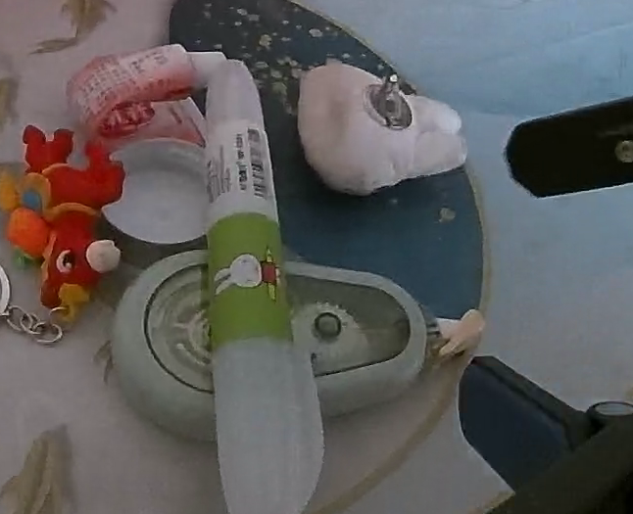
* **the spot at (x=86, y=236) depth from viewpoint (centimeters):** 18
* **the spot at (x=56, y=205) depth from viewpoint (centimeters):** 18
* **the spot at (x=615, y=205) depth from viewpoint (centimeters):** 26
* **the spot at (x=170, y=435) depth from viewpoint (centimeters):** 17
* **the spot at (x=419, y=32) depth from viewpoint (centimeters):** 30
* **the spot at (x=379, y=308) depth from viewpoint (centimeters):** 19
* **distance from the spot at (x=56, y=205) to the spot at (x=195, y=339) (centimeters):** 5
* **the spot at (x=195, y=339) distance to camera (centimeters):** 18
